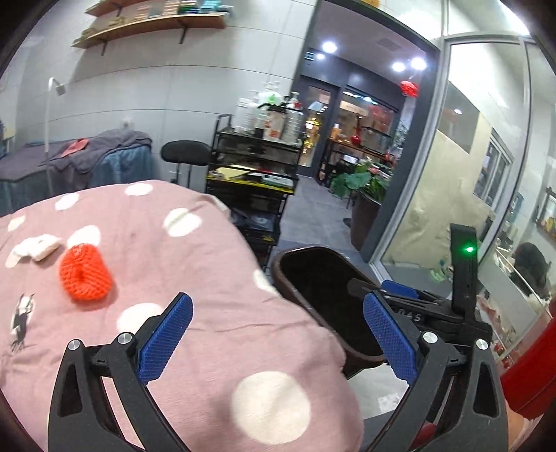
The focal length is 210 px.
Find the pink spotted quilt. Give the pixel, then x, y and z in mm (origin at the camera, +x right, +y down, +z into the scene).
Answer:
(215, 278), at (-82, 59, 267)

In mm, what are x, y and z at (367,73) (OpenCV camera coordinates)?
(1874, -3399, 3297)

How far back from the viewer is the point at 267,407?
0.433ft

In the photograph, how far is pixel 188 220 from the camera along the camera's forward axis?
35.2cm

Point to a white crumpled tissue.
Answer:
(38, 248)

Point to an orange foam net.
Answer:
(85, 273)

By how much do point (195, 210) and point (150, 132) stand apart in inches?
44.68

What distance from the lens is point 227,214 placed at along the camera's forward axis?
1.767 ft

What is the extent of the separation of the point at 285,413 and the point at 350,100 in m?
4.861

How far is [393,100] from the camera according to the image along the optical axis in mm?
3602

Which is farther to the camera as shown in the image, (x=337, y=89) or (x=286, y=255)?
(x=337, y=89)

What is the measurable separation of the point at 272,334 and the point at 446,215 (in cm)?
207.9

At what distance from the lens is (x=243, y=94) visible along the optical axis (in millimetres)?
1041

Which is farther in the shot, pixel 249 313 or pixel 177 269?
pixel 177 269

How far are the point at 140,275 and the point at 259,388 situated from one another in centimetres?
23.6

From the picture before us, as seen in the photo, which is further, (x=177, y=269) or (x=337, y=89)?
(x=337, y=89)

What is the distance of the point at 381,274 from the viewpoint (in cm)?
161.0

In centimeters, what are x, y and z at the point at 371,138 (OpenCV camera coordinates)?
(201.3, -208.0, 403.2)

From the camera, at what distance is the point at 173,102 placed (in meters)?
1.010

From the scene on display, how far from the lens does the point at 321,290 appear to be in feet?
1.826
